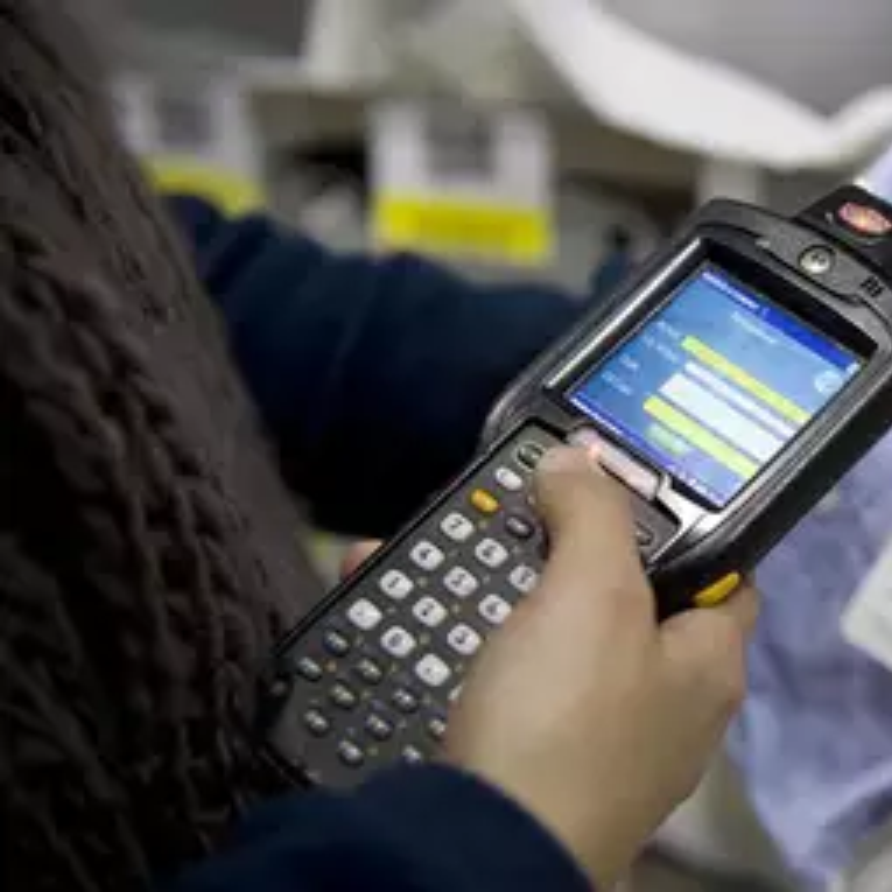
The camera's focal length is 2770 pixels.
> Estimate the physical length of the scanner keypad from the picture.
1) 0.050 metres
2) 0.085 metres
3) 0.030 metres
2)
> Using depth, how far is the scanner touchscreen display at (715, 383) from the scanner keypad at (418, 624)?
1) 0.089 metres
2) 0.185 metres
1)
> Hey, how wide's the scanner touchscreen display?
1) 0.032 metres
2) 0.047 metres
2)
